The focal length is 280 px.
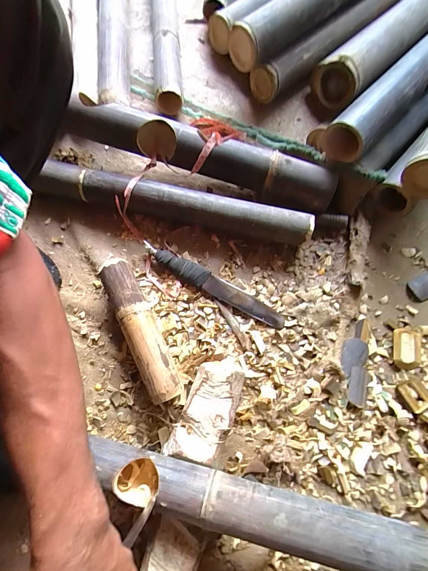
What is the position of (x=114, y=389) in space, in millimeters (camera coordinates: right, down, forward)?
(-163, 171, 457)

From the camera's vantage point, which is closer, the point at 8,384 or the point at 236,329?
the point at 8,384

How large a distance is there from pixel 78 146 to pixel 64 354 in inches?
19.46

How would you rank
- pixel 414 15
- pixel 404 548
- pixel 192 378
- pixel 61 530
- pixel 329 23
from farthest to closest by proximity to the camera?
pixel 329 23 > pixel 414 15 > pixel 192 378 > pixel 404 548 > pixel 61 530

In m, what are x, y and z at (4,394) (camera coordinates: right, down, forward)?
(-0.164, 0.085, 0.218)

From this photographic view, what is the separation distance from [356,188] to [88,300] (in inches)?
20.49

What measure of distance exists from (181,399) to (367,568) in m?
0.292

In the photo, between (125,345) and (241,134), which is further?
(241,134)

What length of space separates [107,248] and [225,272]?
0.225 meters

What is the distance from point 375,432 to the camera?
1.470ft

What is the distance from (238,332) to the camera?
19.09 inches

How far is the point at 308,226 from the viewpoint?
48.5 cm

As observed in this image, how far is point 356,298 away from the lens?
0.504 m

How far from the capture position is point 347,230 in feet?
1.756

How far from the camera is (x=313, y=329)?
48.4cm

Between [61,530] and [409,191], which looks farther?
[409,191]

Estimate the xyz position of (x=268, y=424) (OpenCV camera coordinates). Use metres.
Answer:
(0.086, 0.222, 0.445)

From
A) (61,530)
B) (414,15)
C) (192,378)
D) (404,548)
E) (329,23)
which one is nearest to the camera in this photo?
(61,530)

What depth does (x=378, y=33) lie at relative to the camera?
1.669ft

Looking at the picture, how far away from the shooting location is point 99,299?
498mm

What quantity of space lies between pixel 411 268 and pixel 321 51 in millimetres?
488

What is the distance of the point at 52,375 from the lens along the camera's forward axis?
0.234 meters

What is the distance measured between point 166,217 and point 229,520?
0.455 m
